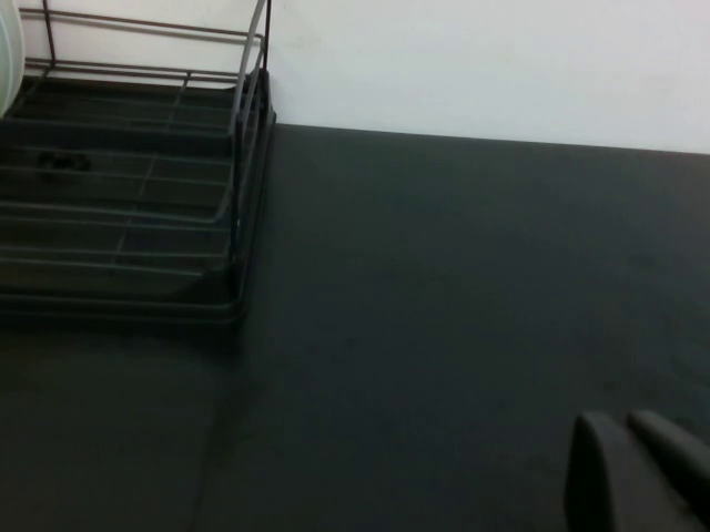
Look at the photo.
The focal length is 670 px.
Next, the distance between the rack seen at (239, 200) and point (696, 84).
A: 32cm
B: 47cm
B
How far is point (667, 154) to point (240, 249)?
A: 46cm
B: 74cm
A
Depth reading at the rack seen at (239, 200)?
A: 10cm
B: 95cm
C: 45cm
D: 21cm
C
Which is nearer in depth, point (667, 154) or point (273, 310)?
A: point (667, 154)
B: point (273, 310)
B
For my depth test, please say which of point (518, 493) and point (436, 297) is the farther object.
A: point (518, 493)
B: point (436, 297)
B
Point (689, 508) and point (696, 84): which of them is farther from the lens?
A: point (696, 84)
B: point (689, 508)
A
